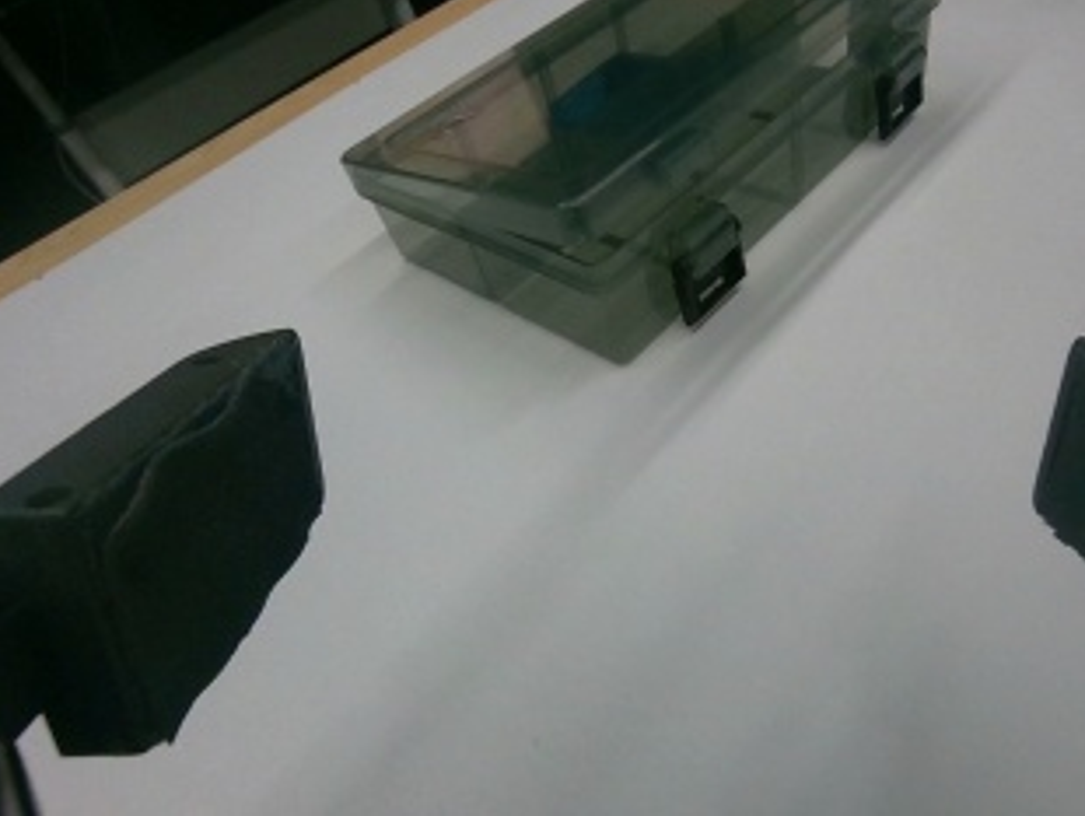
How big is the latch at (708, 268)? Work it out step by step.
Actual size ≈ 3.1 cm
Edge pixels: (708, 211), (708, 309)
Apparent size = 309 − 211 = 98 px
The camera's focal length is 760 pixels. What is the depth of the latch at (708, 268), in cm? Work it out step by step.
Distance = focal length × actual size ÷ apparent size = 760 × 3.1 ÷ 98 = 24.0 cm
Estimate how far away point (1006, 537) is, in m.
0.173
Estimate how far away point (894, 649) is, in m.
0.162
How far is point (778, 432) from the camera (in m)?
0.209
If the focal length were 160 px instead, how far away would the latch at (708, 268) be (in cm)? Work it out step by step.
Distance = focal length × actual size ÷ apparent size = 160 × 3.1 ÷ 98 = 5.1 cm
